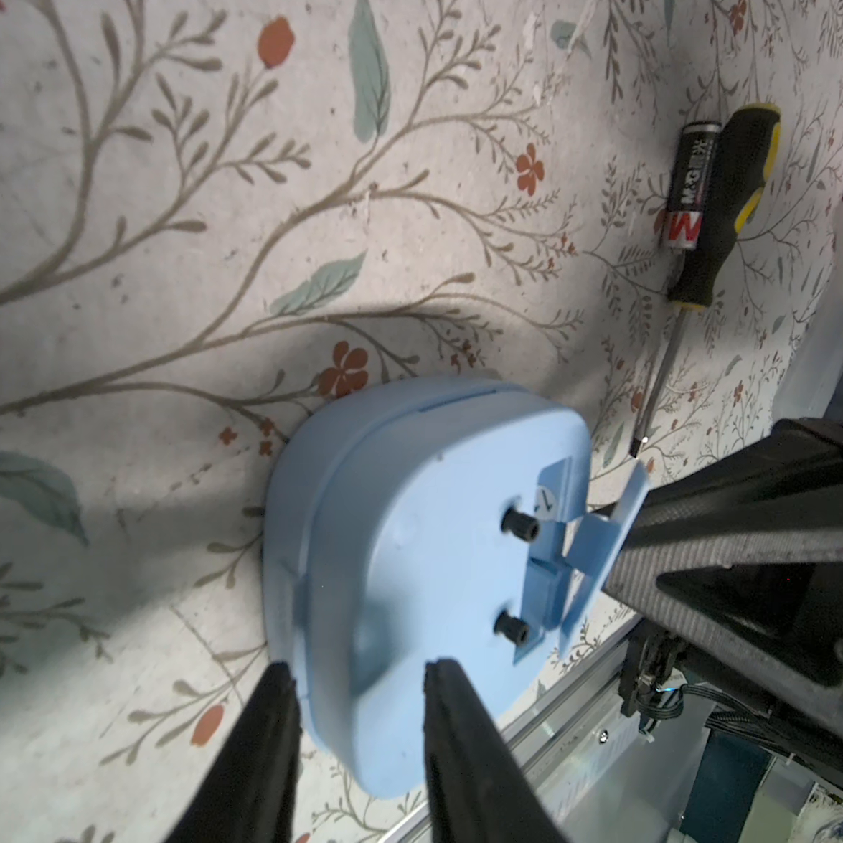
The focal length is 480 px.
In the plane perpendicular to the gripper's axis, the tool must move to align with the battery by 14 centimeters right and 9 centimeters up.
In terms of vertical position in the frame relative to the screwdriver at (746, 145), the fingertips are further down.
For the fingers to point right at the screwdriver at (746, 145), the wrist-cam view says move up.
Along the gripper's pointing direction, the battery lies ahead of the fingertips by 16 centimeters.
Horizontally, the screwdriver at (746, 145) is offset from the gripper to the right.
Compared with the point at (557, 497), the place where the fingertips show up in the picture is lower.
